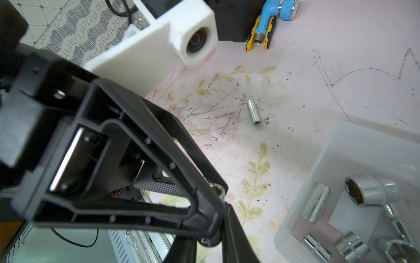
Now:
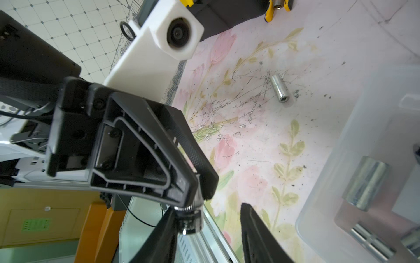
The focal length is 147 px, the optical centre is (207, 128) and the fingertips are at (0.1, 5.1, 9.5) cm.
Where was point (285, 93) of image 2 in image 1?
[259, 118]
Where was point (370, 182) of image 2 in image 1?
[319, 201]
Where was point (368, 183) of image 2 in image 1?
[318, 203]
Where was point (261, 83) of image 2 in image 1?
[236, 103]
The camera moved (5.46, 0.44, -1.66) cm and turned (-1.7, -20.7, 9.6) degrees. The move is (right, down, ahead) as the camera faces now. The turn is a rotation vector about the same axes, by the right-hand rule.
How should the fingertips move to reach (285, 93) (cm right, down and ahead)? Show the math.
Match in image 1: (259, 118)
Lens distortion: small
Without the rotation = (259, 118) rotated by (1.7, 20.7, -9.6) degrees = (327, 95)
Disparity in x = 327 - 285 = 42 px
Pixels from centre = 327 - 207 = 120 px
Depth = (focal length * move right - pixels from centre * move ahead) / disparity = (147 * 5.46 - 120 * (-1.66)) / 42 = (802.62 - (-199.2)) / 42 = 1001.82 / 42 = 23.9 cm
Right of the camera: about 12.7 cm
Down from the camera: about -5.2 cm
From the fingertips = (right, down, depth) - fingertips = (12.7, -5.2, 23.9) - (0.1, 5.1, 9.5) = (12.6, -10.3, 14.4) cm
Between the fingers? no
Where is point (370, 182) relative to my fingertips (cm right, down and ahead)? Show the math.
Match in image 1: (319, 201)
Lens distortion: small
Without the rotation = (319, 201) rotated by (1.7, 20.7, -9.6) degrees = (458, 197)
Disparity in x = 458 - 370 = 88 px
Pixels from centre = 458 - 207 = 251 px
Depth = (focal length * move right - pixels from centre * move ahead) / disparity = (147 * 5.46 - 251 * (-1.66)) / 88 = (802.62 - (-416.66)) / 88 = 1219.28 / 88 = 13.9 cm
Right of the camera: about 15.4 cm
Down from the camera: about 4.7 cm
From the fingertips = (right, down, depth) - fingertips = (15.4, 4.7, 13.9) - (0.1, 5.1, 9.5) = (15.3, -0.4, 4.4) cm
Between the fingers? no
